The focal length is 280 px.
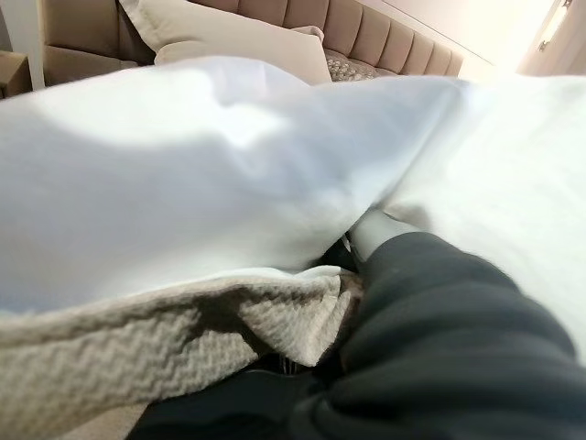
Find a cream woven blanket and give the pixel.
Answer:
(138, 340)

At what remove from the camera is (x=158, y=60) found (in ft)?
2.68

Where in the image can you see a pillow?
[229, 41]
